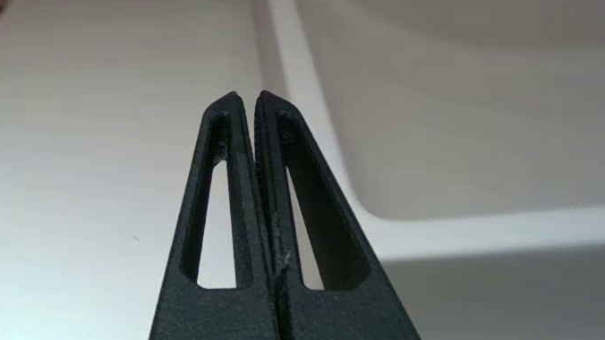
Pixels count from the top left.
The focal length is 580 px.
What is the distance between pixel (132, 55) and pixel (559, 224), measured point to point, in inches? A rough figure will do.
approx 12 inches
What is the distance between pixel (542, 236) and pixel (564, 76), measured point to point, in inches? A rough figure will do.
approx 13 inches
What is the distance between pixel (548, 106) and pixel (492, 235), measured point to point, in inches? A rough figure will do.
approx 11 inches
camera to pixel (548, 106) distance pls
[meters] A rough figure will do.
Looks like 0.46 meters.
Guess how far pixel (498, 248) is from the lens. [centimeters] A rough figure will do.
Estimated at 20 centimeters.
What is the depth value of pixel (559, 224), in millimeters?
210 millimeters, roughly.
